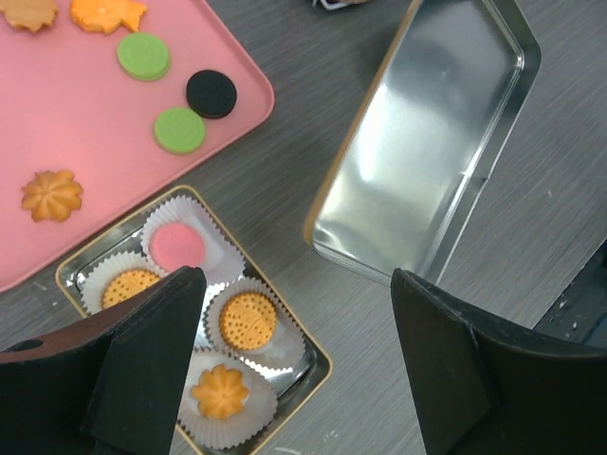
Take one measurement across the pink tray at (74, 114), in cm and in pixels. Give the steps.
True size ≈ 17.0 cm
Edges: (34, 35), (143, 199)
Size in pixels = √((143 − 34)² + (199 − 35)²) = 197 px
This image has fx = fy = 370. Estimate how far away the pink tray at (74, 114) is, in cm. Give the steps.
Distance = focal length × true size / size in pixels = 370 × 17.0 / 197 = 31.9 cm
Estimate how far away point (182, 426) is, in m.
0.266
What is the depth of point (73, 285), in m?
0.268
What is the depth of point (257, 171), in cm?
35.8
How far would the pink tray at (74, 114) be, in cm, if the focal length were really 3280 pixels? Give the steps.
Distance = focal length × true size / size in pixels = 3280 × 17.0 / 197 = 283.0 cm
